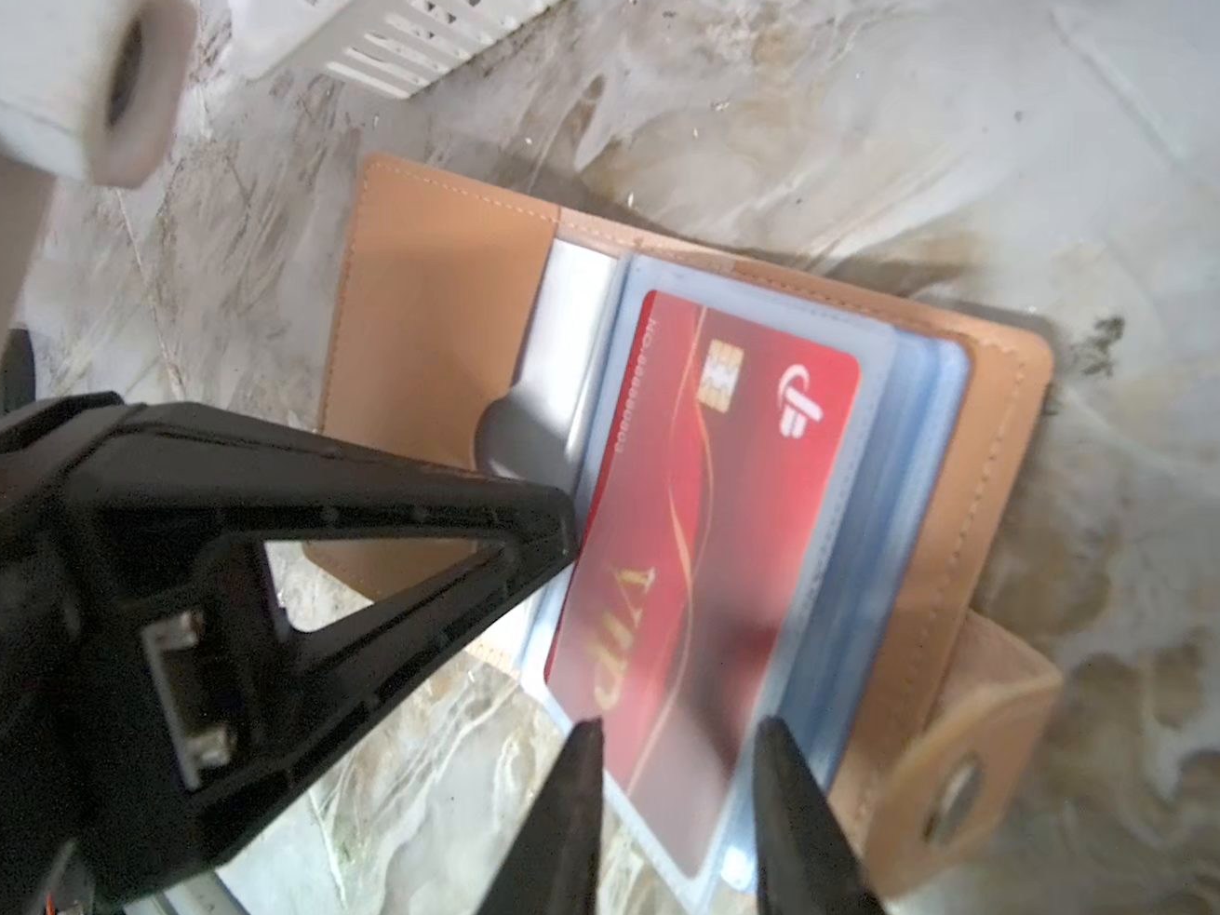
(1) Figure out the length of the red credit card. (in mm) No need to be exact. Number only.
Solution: 85
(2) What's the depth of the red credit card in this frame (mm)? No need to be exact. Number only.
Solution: 107
